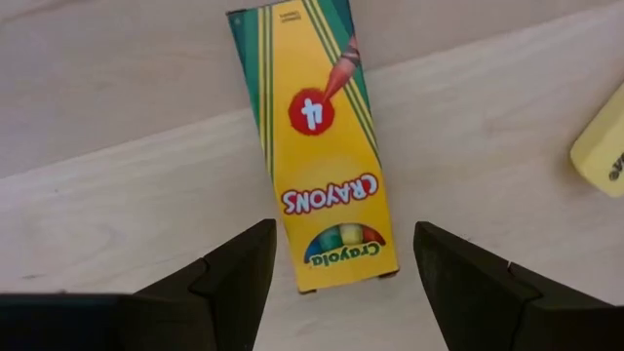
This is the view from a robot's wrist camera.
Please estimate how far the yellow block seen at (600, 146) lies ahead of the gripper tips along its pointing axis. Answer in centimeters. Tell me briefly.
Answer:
1.6 cm or so.
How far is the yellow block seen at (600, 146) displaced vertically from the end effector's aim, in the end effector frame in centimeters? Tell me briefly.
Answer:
Just 2.7 cm up.
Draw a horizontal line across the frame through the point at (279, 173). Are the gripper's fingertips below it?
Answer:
Yes.
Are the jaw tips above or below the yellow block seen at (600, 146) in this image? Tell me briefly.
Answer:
In the image, the jaw tips are below the yellow block seen at (600, 146).
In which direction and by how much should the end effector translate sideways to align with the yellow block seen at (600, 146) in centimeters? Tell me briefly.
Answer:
About 9.5 cm right, I think.
